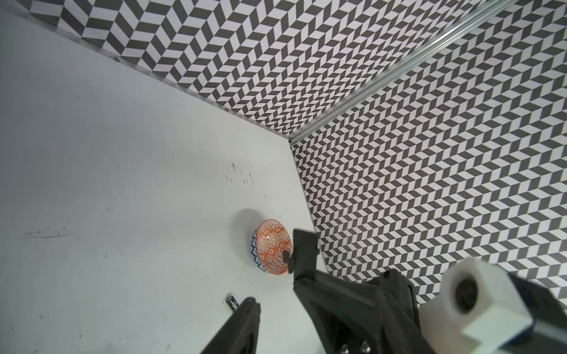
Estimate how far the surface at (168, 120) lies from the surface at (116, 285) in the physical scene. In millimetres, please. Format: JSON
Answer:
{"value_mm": 309}
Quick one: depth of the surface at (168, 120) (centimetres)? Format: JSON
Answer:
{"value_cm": 43.5}
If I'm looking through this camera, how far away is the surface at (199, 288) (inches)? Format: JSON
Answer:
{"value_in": 13.8}
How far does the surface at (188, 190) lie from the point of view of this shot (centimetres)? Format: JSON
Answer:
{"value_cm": 40.7}
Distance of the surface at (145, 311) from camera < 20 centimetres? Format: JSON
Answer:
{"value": false}
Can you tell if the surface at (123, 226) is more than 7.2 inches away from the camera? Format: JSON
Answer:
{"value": true}
